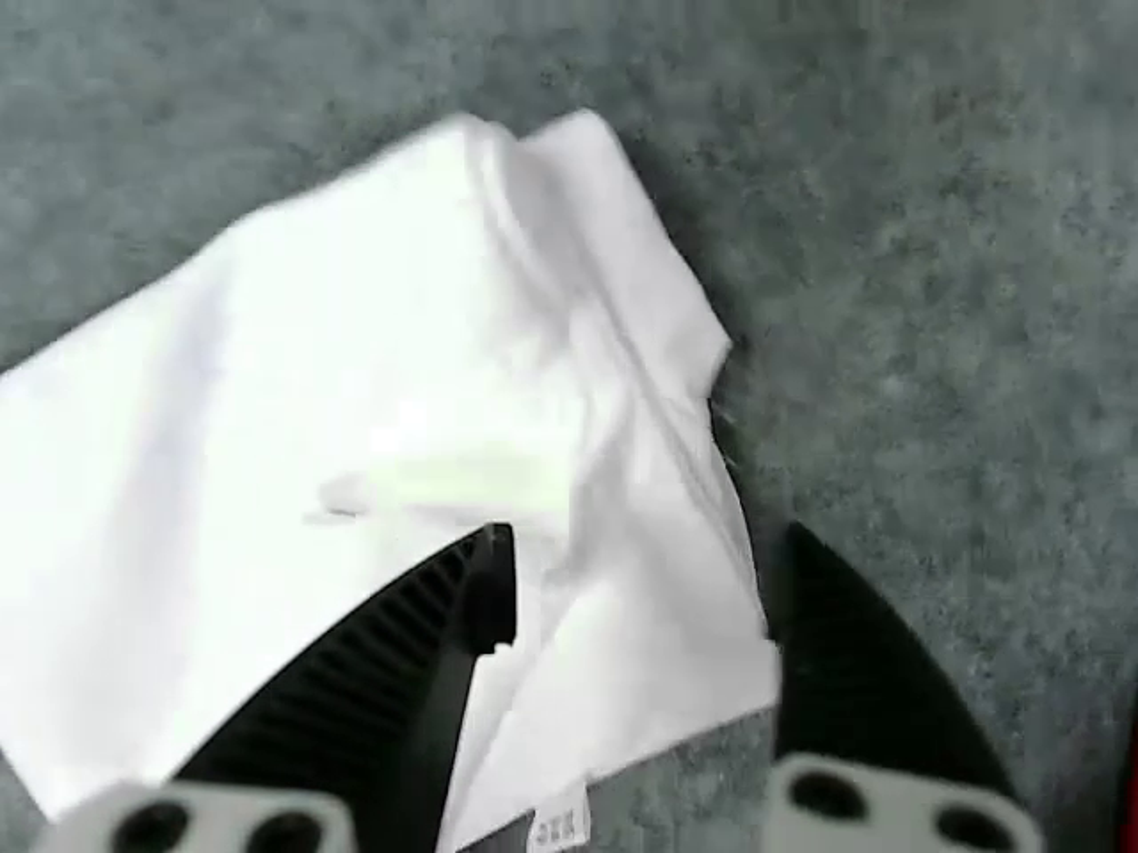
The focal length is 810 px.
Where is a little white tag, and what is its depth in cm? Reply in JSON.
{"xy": [562, 825], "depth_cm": 20.5}
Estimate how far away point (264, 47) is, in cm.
16.0
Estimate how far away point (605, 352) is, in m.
0.178
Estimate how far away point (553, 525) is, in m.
0.181
